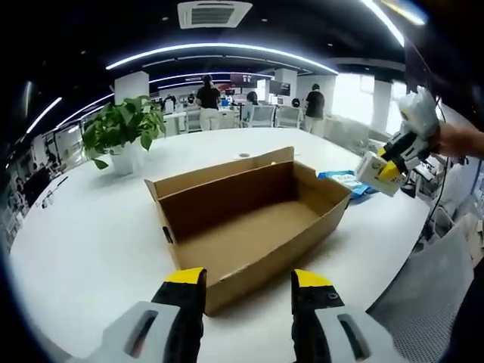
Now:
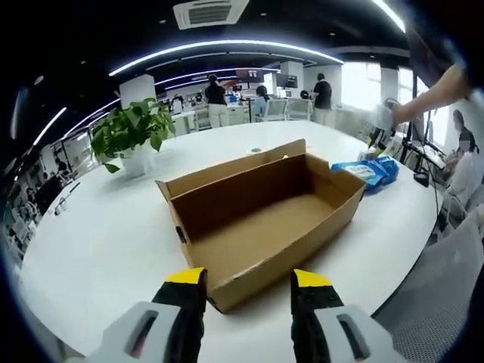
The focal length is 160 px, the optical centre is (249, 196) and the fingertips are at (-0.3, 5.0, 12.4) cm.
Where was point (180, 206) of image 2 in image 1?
[167, 206]
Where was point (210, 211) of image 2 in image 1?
[197, 213]
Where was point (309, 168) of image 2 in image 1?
[296, 175]
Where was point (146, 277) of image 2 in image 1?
[133, 277]
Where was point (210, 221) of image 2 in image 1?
[197, 223]
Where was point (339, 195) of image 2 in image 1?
[325, 203]
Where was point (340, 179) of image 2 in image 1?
[326, 187]
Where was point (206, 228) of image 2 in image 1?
[192, 230]
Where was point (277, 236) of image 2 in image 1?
[263, 240]
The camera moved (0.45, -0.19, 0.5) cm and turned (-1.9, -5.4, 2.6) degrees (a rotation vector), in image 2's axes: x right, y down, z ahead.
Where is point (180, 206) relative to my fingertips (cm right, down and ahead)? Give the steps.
Match in image 1: (167, 206)
Lens distortion: small
Without the rotation = (167, 206) rotated by (1.9, 5.4, -2.6) degrees = (186, 204)
Disparity in x = 186 − 180 = 6 px, too small to triangulate
Depth by eye ≈ 23.3 cm
Right of the camera ≈ -10.7 cm
Down from the camera ≈ 1.6 cm
From the fingertips = (right, down, depth) − fingertips = (-10.7, 1.6, 23.3) − (-0.3, 5.0, 12.4) = (-10.4, -3.4, 10.9) cm
Would the fingertips close on that exact spot? no
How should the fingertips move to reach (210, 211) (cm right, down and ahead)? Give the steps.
Match in image 1: (197, 213)
Lens distortion: small
Without the rotation = (197, 213) rotated by (1.9, 5.4, -2.6) degrees = (214, 209)
Disparity in x = 214 − 210 = 4 px, too small to triangulate
Depth by eye ≈ 27.2 cm
Right of the camera ≈ -6.7 cm
Down from the camera ≈ 2.7 cm
From the fingertips = (right, down, depth) − fingertips = (-6.7, 2.7, 27.2) − (-0.3, 5.0, 12.4) = (-6.4, -2.3, 14.8) cm
Would the fingertips close on that exact spot? no
